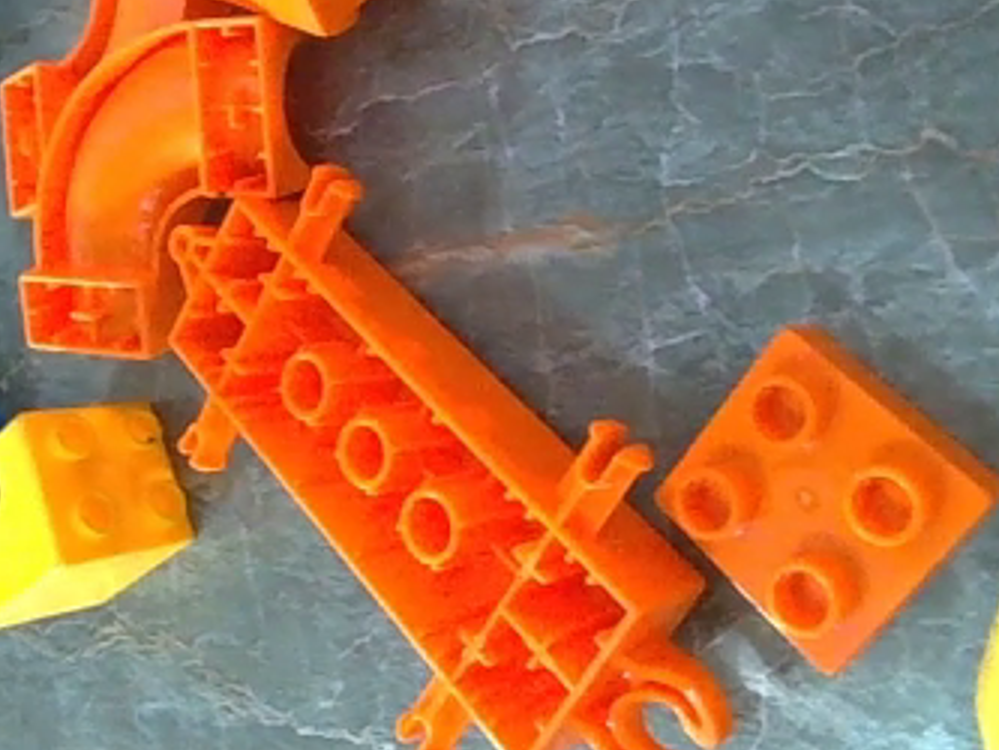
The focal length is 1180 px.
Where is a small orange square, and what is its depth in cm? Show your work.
Pixel: (829, 487)
Endpoints: (721, 405), (919, 583)
Size in pixels = √((919 - 721)² + (583 - 405)²) = 266 px
Physical size ≈ 3.1 cm
Depth = focal length × physical size / size in pixels = 1180 × 3.1 / 266 = 13.8 cm
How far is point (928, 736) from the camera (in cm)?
14.5
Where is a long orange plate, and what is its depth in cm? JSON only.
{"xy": [424, 502], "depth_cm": 17.3}
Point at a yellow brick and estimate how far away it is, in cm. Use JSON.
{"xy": [79, 514], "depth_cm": 22.1}
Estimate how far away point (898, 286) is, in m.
0.15
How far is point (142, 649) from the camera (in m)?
0.25
